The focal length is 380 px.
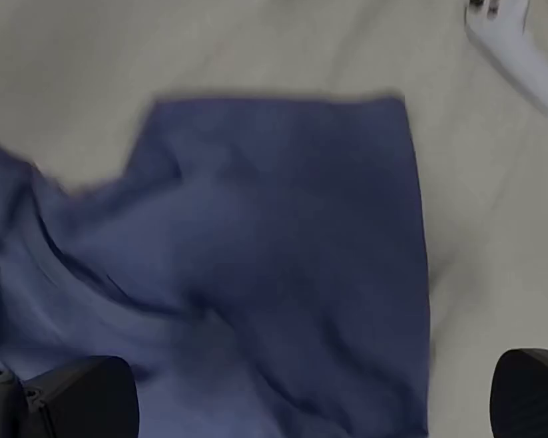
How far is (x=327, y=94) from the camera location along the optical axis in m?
0.226

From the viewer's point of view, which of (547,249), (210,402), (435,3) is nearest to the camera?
(210,402)

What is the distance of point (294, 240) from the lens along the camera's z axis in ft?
0.598

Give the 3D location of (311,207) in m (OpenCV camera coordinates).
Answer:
(0.019, -0.006, 0.189)

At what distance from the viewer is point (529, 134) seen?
207 millimetres

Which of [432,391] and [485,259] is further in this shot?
[485,259]

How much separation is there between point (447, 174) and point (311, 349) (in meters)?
0.123

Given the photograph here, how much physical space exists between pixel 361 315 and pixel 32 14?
1.300 ft

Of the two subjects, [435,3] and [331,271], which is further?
[435,3]

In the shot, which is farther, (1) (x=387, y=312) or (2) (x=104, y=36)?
(2) (x=104, y=36)

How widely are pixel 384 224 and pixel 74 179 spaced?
0.611 ft

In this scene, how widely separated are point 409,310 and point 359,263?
1.33 inches

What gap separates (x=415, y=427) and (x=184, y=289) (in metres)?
0.127

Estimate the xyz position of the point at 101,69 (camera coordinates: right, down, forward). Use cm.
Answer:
(-13.3, -10.8, 25.3)

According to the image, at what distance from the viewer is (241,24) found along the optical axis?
10.04 inches

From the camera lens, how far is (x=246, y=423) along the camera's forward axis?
6.09 inches

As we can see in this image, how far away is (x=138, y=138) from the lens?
21.6 cm

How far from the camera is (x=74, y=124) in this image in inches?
9.26

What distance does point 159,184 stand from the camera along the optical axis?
196 mm

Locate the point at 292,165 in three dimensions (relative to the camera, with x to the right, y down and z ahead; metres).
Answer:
(0.010, -0.029, 0.200)

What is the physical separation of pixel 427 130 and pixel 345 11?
0.118 meters

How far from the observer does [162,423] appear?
0.157m

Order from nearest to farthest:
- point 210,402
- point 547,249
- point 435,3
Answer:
point 210,402
point 547,249
point 435,3
